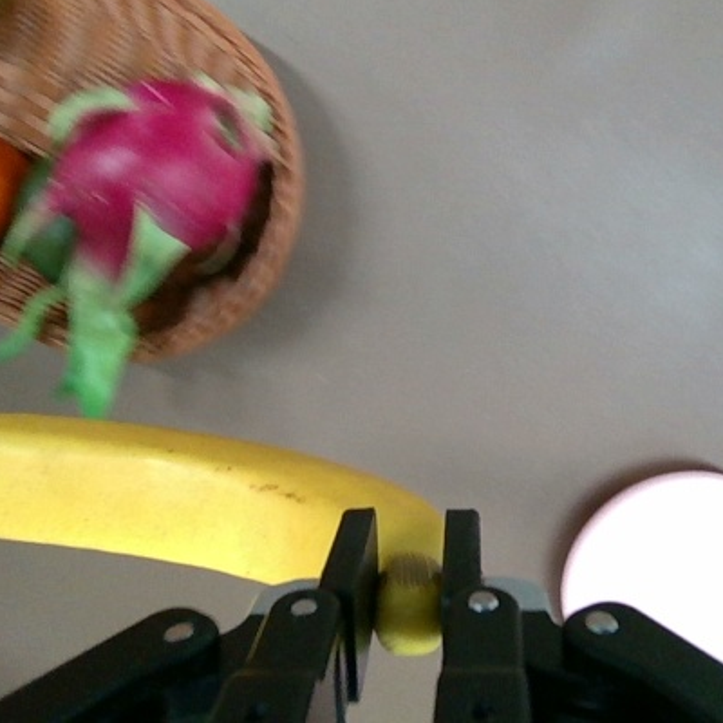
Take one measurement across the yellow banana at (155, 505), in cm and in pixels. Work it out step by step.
True size ≈ 3.5 cm
Opposite edges: (147, 556), (168, 429)
Size in the image = sqrt((168 - 147)^2 + (556 - 429)^2) = 129 px
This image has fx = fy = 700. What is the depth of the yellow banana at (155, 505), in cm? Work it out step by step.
Depth = focal length * true size / size in the image = 700 * 3.5 / 129 = 19.0 cm
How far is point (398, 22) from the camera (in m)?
0.486
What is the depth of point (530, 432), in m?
0.543
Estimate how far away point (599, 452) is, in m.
0.547
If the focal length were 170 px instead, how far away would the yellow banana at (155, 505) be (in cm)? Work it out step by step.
Depth = focal length * true size / size in the image = 170 * 3.5 / 129 = 4.6 cm
